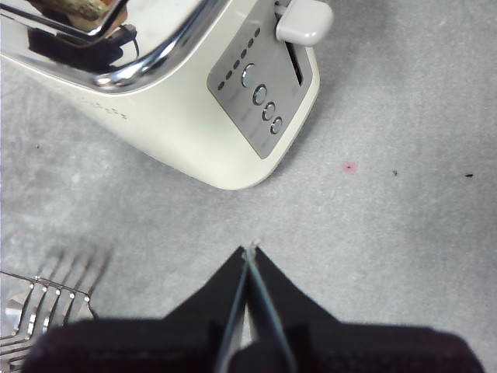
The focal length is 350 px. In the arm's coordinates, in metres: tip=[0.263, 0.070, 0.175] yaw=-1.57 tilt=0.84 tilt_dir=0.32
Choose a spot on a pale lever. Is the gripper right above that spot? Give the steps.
Pale lever: pixel (304, 19)
Where the gripper would land: (320, 298)
Offset right in the image: about 0.022 m (as if seen from straight overhead; perspective puts the point's pixel left of the landing spot)
Offset up in the image: about 0.135 m
Image right, in the arm's axes = (cos(yaw), sin(yaw)) = (cos(-1.57), sin(-1.57)) = (0.001, -1.000)
Image up, in the arm's axes = (-sin(yaw), cos(yaw)) = (1.000, 0.001)
Move = offset right * image right + offset up * image up = 0.022 * (0.001, -1.000) + 0.135 * (1.000, 0.001) = (0.135, -0.022) m
Goal = tip + move = (0.263, 0.070) + (0.135, -0.022) = (0.398, 0.048) m
Distance to move = sqrt(0.135^2 + (-0.022)^2) = 0.137 m
Lined up (within 0.02 m)? 0.137 >= 0.02, so no
